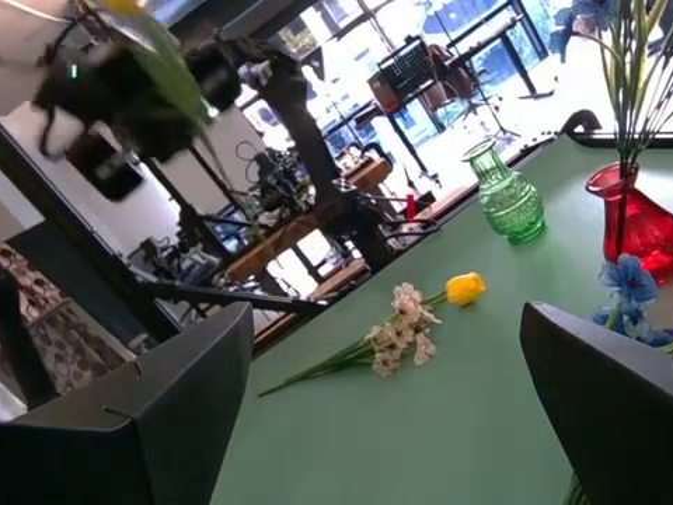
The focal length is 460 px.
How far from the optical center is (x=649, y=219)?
14.58 inches

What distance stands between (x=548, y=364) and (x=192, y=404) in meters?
0.070

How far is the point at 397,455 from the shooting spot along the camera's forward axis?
0.412m

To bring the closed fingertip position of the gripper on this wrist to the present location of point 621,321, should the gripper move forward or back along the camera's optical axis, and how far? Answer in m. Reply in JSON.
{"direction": "forward", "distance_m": 0.171}

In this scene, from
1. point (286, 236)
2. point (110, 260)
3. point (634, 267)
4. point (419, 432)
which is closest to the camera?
point (634, 267)

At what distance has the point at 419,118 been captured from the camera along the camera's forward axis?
417.6cm

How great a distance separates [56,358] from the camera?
3.175 m

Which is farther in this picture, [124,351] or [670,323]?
[124,351]

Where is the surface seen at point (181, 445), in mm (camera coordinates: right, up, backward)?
(-24, -30, -73)

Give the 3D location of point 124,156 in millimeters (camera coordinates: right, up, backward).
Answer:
(-200, 91, -437)

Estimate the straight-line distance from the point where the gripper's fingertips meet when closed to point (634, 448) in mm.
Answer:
52

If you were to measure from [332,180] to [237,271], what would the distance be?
1.192 meters

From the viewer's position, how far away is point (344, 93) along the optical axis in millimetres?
4201

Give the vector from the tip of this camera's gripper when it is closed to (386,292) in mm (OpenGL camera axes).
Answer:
(62, -43, -593)

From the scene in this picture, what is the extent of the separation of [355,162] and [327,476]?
1696 millimetres

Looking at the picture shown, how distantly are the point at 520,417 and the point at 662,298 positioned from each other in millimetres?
155

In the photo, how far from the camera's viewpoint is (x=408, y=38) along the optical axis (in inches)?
158.59

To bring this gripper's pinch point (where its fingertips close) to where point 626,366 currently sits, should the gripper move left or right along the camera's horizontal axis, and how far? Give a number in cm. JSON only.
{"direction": "right", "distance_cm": 3.2}

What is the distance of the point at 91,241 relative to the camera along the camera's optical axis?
28.61 inches

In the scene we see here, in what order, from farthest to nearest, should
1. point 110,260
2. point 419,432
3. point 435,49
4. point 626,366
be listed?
1. point 435,49
2. point 110,260
3. point 419,432
4. point 626,366

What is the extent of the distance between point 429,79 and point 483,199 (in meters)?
3.856

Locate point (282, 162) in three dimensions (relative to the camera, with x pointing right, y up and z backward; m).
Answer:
(-0.235, 0.397, -2.015)

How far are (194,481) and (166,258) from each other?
213.2 centimetres

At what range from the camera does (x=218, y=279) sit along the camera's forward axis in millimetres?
1931

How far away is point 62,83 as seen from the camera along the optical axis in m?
0.448

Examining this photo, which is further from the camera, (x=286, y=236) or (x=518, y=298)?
(x=286, y=236)

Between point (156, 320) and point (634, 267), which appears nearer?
point (634, 267)
